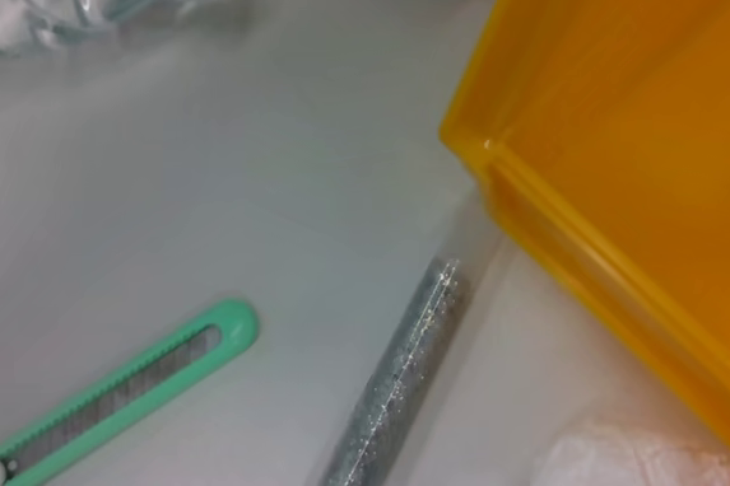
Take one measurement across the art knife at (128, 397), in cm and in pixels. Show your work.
True span ≈ 1.6 cm
Endpoints: (112, 372), (142, 418)
Span in the image = √((142 - 112)² + (418 - 372)²) = 55 px
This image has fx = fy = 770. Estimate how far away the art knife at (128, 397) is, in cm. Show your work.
Distance = focal length × true span / span in the image = 770 × 1.6 / 55 = 22.4 cm
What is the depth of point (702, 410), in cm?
19.7
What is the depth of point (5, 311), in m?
0.240
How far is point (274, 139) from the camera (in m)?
0.248
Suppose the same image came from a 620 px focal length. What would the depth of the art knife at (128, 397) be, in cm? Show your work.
Distance = focal length × true span / span in the image = 620 × 1.6 / 55 = 18.0 cm
